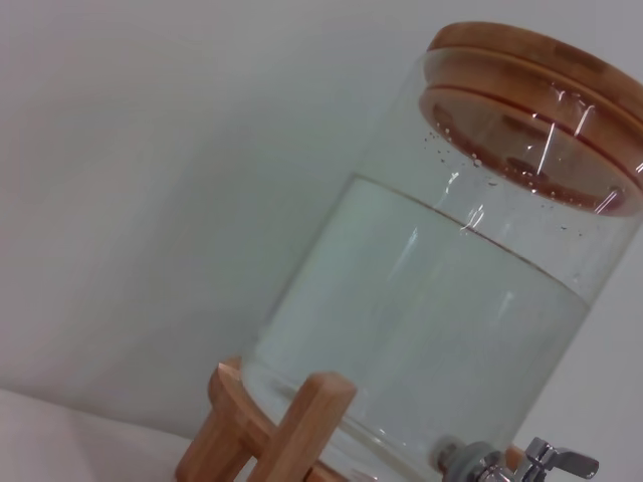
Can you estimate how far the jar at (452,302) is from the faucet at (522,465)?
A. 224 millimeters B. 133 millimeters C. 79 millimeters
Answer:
C.
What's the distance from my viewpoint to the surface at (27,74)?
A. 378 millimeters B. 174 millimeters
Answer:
A.
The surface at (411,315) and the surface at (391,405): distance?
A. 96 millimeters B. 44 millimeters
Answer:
B.
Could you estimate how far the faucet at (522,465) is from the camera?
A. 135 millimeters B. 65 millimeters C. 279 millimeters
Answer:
C.
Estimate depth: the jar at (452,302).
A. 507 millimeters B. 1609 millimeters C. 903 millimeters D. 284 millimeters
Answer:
D.
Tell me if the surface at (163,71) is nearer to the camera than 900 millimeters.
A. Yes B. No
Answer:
A.
